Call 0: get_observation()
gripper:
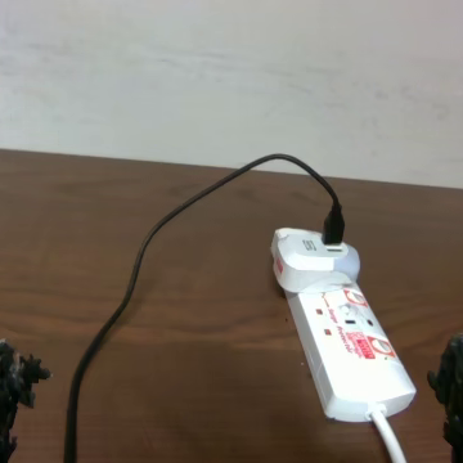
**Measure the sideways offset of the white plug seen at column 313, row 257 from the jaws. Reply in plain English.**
Measured left/right from the fingertips, the white plug seen at column 313, row 257 sits 7.6 cm to the right.

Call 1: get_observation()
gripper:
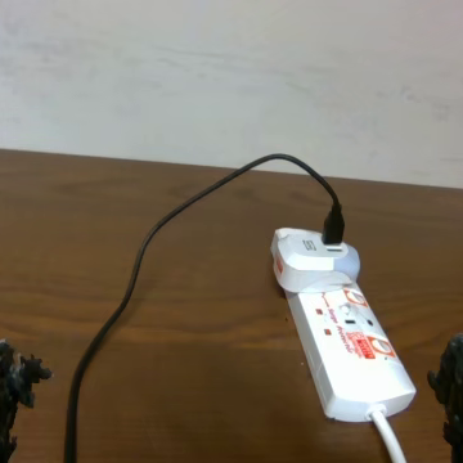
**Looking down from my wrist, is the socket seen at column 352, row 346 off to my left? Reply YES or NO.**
NO

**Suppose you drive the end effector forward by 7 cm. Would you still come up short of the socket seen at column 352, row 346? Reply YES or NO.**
YES

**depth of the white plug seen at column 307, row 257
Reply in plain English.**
The white plug seen at column 307, row 257 lies at roughly 34.7 cm from the camera.

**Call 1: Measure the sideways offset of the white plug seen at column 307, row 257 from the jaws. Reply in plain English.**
The side offset from the fingertips to the white plug seen at column 307, row 257 works out to 7.1 cm to the right.

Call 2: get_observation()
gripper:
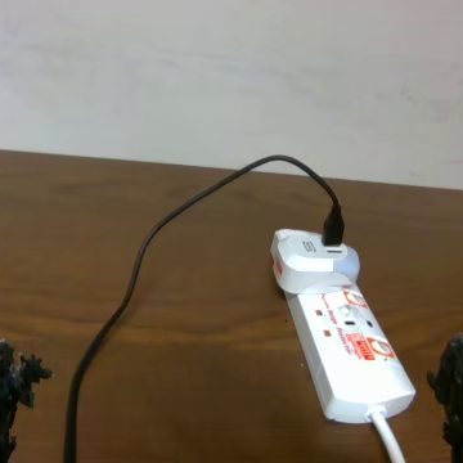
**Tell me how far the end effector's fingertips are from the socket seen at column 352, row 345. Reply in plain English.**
The gap between the jaw tips and the socket seen at column 352, row 345 is about 23.4 cm.

